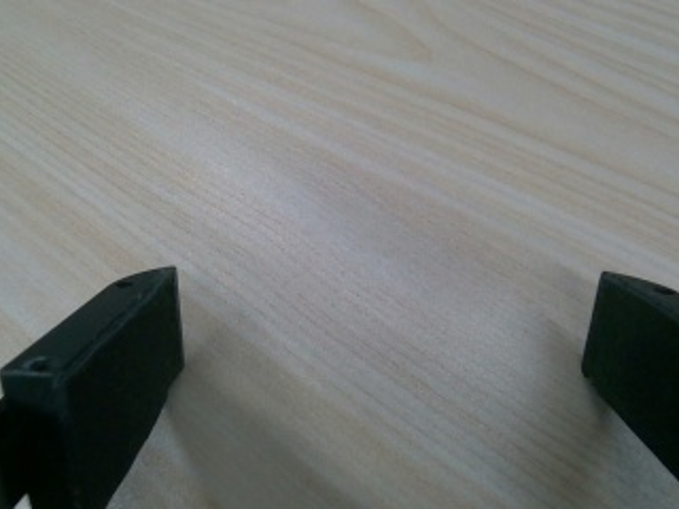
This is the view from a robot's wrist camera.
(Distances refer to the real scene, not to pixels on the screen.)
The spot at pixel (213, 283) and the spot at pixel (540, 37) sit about 0.131 meters from each other.
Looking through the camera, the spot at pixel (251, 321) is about 0.104 meters away.
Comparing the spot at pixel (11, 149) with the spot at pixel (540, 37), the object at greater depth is the spot at pixel (540, 37).
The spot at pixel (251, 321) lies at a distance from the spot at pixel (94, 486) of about 0.048 meters.
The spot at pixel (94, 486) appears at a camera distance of 0.060 meters.
